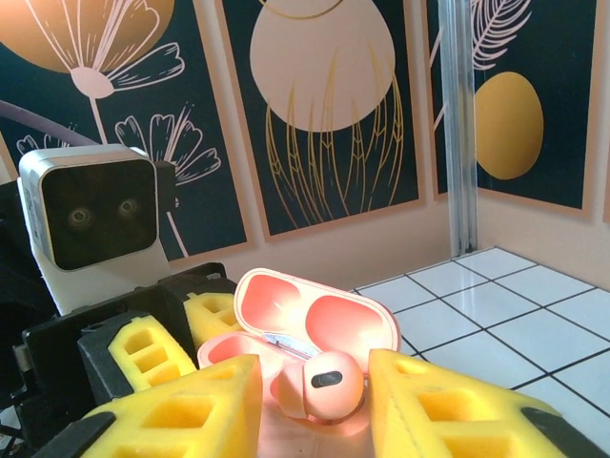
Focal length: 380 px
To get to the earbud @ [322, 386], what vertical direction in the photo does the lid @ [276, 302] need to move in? Down
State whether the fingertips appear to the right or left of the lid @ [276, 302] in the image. Right
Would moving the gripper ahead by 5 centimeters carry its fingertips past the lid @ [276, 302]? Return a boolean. True
